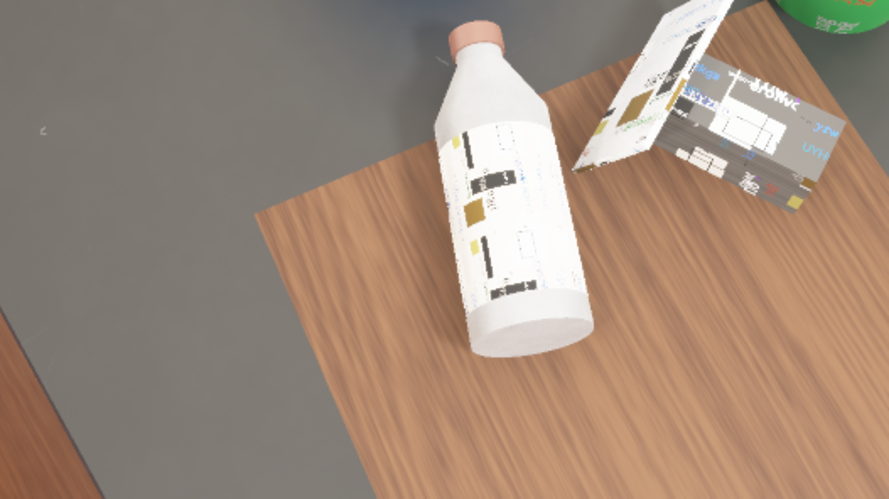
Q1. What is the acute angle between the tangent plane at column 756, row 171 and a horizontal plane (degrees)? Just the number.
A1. 90

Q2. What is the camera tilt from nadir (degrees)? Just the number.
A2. 21

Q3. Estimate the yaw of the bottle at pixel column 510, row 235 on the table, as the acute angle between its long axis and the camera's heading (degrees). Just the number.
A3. 8

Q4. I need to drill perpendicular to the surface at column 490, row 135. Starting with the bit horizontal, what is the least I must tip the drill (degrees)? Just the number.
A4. 79

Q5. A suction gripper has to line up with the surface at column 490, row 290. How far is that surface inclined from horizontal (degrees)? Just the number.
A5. 38

